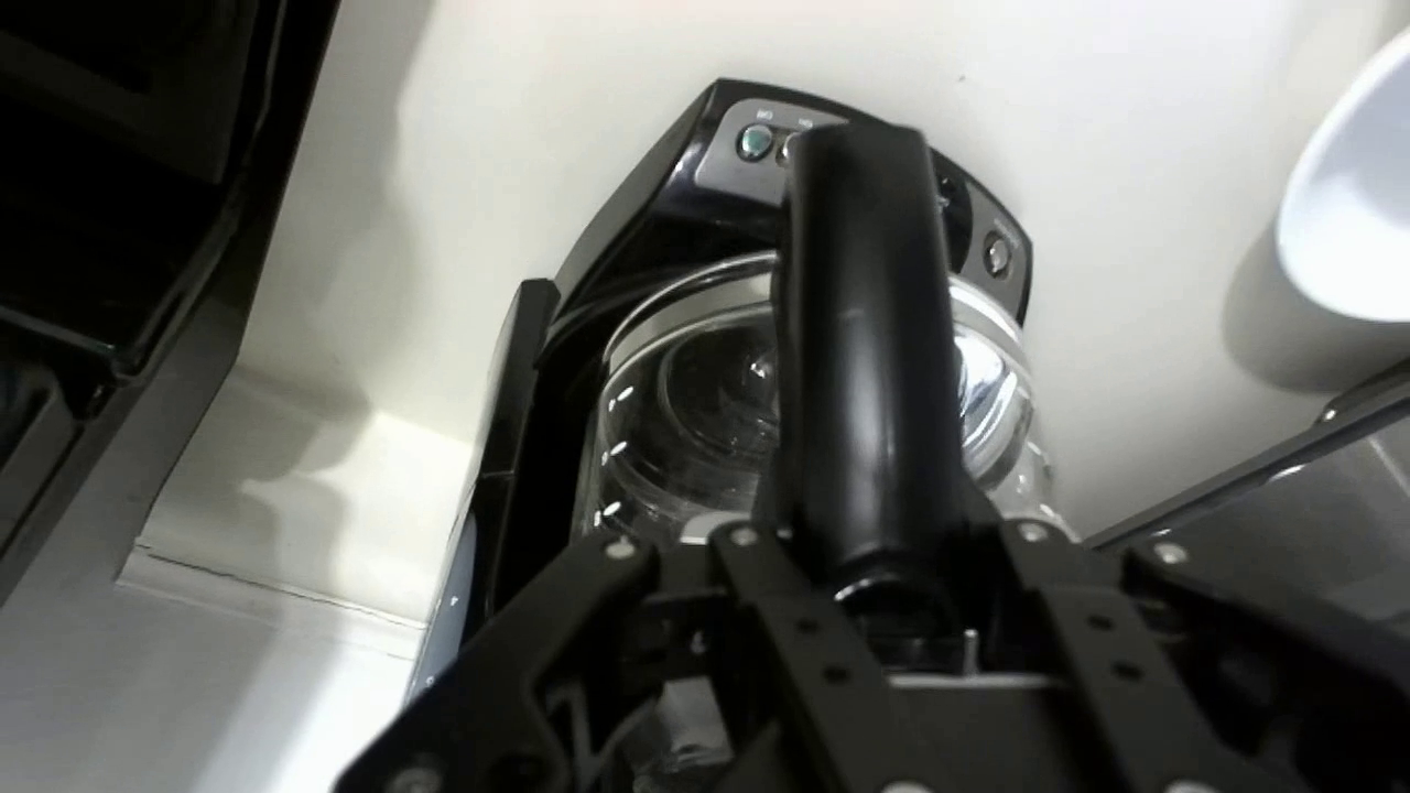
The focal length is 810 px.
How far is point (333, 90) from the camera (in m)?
0.275
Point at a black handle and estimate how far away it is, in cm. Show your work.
Position in the image: (868, 475)
Opposite edges: (779, 355), (955, 355)
Size in the image = 955 - 779 = 176 px
True size ≈ 3.2 cm
Distance from the camera = focal length × true size / size in the image = 810 × 3.2 / 176 = 14.7 cm
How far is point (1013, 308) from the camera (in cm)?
29.3
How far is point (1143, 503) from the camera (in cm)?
45.1
